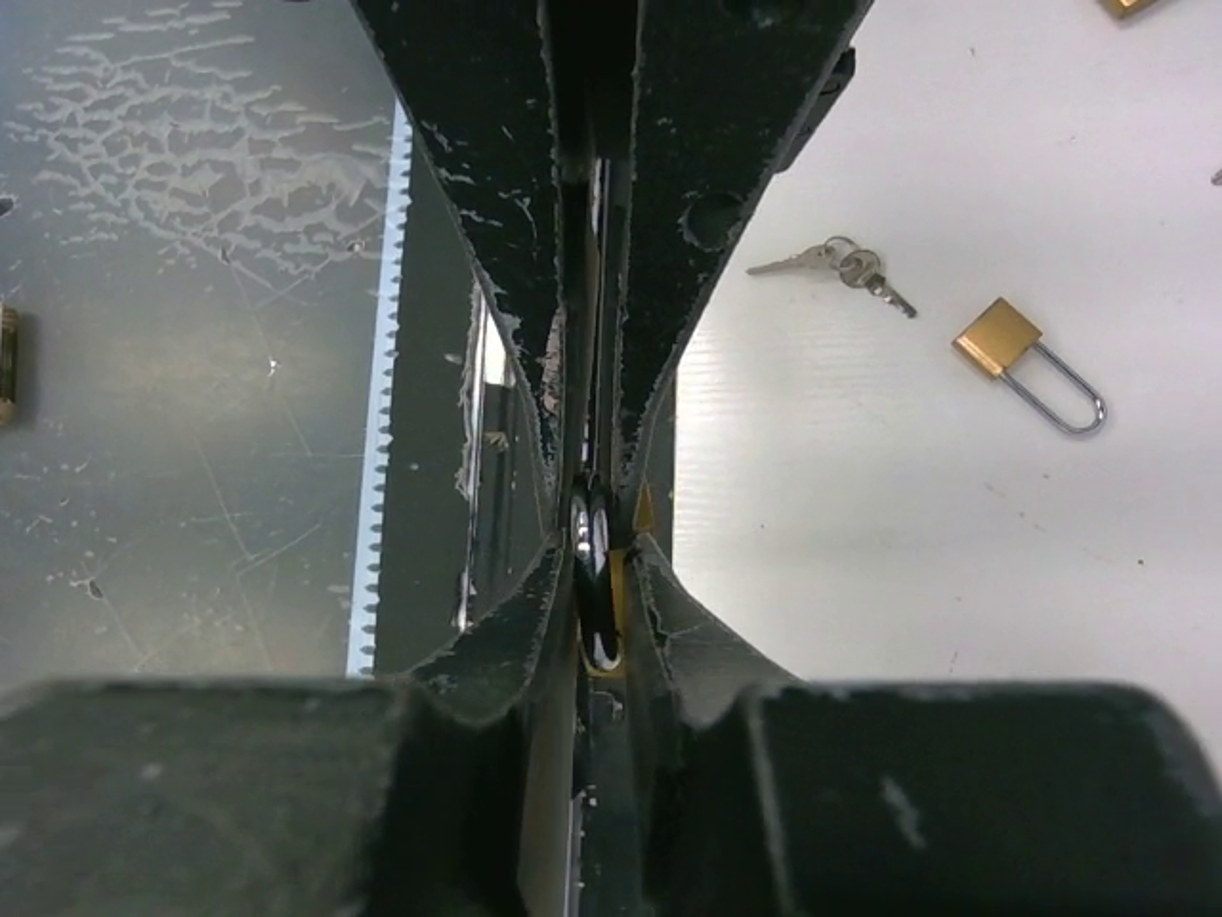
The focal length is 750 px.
Prompt: Length of the small brass padlock at (1003,333) (longest side)? Roughly is fine.
Response: 73 millimetres

Prompt: What's the grasp width for the small brass padlock at (1003,333)? Roughly is fine.
Response: 25 millimetres

Prompt: How far into the scene is the small brass padlock at (1003,333), counting from the camera? Roughly is fine.
Response: 341 millimetres

